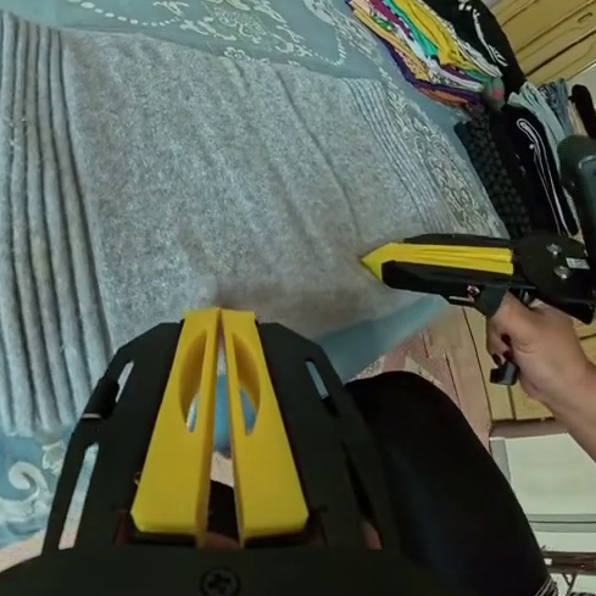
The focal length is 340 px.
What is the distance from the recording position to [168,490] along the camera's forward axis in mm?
60

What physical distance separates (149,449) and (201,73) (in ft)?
1.01

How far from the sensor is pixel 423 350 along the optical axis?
4.075 feet

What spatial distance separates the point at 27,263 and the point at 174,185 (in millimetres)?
102

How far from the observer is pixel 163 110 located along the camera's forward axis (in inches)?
8.71

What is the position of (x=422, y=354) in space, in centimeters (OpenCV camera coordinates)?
(46.4, 19.7, 123.1)

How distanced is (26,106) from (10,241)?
0.10 m

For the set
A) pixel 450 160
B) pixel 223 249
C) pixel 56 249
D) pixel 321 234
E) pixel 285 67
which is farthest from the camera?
pixel 450 160

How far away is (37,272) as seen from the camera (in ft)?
0.46

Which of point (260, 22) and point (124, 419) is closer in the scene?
point (124, 419)

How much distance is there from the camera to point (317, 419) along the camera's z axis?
8.2cm

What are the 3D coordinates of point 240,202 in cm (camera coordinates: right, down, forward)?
(-3.7, -6.5, 22.6)

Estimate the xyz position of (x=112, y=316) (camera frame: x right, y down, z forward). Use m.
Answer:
(-0.094, 0.008, 0.156)

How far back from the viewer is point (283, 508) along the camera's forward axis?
2.43 inches

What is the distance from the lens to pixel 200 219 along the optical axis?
202 mm

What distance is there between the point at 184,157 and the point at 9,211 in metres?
0.12

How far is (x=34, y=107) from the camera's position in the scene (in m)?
0.16

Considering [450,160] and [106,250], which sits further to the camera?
[450,160]

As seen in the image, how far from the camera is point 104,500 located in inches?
2.11

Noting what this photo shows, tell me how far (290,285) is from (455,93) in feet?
2.75

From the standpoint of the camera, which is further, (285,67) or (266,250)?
(285,67)

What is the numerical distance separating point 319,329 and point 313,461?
175mm

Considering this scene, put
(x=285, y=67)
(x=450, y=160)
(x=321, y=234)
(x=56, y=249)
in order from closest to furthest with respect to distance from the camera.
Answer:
(x=56, y=249), (x=321, y=234), (x=285, y=67), (x=450, y=160)
